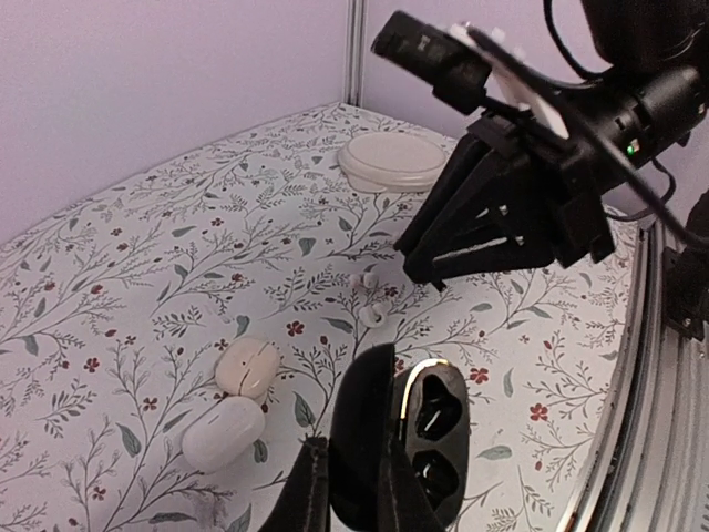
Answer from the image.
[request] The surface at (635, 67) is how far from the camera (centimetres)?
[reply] Relative to the camera, the surface at (635, 67) sits at a depth of 13 centimetres.
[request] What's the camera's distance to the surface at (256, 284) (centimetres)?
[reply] The distance between the lens and the surface at (256, 284) is 38 centimetres.
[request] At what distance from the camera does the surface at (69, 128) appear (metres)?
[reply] Seen from the camera, the surface at (69, 128) lies at a depth of 0.43 metres.
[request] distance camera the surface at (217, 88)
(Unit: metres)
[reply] The surface at (217, 88) sits 0.60 metres from the camera.
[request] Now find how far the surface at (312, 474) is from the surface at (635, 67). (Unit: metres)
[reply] The surface at (635, 67) and the surface at (312, 474) are 0.20 metres apart.
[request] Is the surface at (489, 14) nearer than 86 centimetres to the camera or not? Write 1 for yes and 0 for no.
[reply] 1
